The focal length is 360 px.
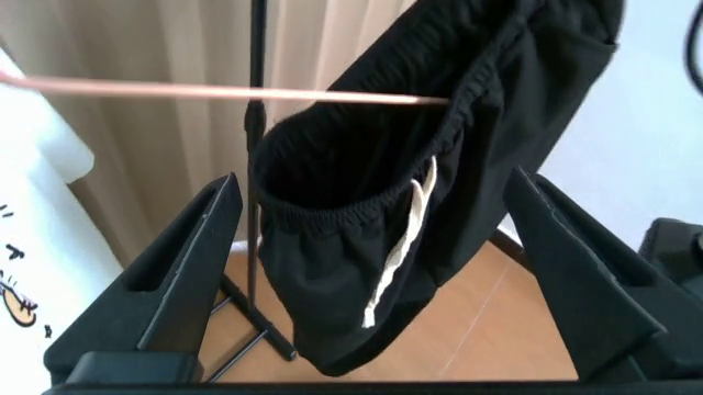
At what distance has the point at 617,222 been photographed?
118.6cm

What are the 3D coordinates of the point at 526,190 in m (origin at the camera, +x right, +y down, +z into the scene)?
(0.078, -0.003, 0.154)

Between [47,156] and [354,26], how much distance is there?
73.3 centimetres

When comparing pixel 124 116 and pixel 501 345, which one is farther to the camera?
pixel 501 345

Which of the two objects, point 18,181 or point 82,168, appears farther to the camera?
point 82,168

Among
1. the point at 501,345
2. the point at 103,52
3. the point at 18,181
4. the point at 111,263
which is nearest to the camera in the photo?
the point at 18,181

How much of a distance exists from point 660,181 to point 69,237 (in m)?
1.459

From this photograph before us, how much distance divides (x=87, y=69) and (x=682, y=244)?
0.866 meters

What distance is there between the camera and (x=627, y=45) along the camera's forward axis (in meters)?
0.967

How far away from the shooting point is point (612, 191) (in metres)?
1.154

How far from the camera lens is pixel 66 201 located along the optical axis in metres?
0.531

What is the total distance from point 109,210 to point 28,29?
37.1 cm

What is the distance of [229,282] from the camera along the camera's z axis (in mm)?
1220

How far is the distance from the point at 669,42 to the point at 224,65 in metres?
1.101

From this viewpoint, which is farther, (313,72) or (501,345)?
(501,345)

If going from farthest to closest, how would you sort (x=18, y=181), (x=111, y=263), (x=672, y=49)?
(x=672, y=49), (x=111, y=263), (x=18, y=181)

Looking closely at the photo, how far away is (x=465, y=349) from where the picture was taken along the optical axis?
1273mm

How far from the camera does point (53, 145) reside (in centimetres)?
48.4

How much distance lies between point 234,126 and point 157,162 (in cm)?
18.5

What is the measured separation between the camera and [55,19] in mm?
469

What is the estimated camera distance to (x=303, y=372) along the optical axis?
111.0cm

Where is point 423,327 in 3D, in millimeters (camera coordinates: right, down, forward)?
(278, 471, 1292)

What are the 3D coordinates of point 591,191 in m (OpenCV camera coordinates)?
(0.829, -0.021, 1.199)
